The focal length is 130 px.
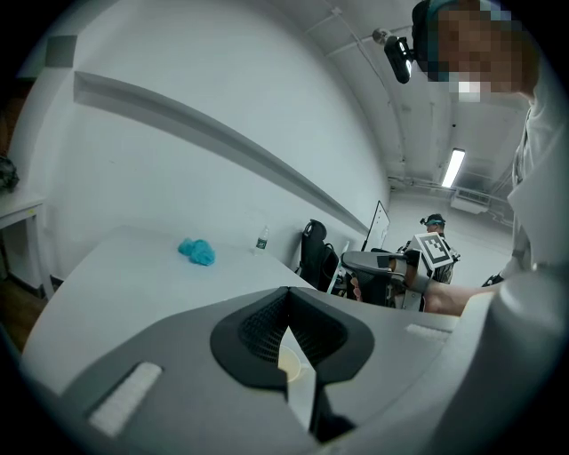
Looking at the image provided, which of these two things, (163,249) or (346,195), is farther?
(346,195)

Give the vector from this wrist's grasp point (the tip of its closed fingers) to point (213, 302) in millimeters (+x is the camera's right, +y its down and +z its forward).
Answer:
(-232, 187, 244)

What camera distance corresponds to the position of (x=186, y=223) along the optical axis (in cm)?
80.3

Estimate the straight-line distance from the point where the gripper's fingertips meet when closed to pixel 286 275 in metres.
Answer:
0.714

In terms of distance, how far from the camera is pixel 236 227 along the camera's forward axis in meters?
1.060

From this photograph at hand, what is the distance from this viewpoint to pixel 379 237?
6.787 feet

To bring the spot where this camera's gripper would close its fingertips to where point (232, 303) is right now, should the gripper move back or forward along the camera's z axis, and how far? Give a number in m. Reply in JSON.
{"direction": "back", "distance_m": 0.031}

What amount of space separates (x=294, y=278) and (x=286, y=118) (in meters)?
1.186

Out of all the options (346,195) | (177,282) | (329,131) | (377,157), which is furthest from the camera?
(377,157)

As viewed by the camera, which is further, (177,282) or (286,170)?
(286,170)

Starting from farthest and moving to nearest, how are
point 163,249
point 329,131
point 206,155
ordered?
point 329,131
point 206,155
point 163,249

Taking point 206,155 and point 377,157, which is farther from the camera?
point 377,157

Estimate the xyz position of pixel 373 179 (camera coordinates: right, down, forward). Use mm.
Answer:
(1782, -940, 2376)

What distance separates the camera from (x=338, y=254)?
2.337 m

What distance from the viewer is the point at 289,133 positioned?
0.970 meters

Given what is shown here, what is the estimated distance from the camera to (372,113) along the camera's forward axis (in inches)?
62.29

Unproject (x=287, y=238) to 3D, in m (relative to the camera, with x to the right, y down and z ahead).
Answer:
(0.016, 0.147, 1.457)

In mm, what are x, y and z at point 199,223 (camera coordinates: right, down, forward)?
(-617, -12, 864)

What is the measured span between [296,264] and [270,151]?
1310 mm

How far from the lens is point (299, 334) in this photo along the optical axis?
0.288ft

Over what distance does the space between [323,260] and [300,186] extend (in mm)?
791

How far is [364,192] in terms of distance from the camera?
84.72 inches

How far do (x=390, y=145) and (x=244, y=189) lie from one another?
2.973 metres

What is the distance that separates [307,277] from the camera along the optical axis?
1.288 metres

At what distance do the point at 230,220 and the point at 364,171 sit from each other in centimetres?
222.1

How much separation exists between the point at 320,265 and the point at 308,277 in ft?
0.595

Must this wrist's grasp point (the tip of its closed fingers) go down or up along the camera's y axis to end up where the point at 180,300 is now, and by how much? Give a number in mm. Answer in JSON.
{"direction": "down", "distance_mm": 163}
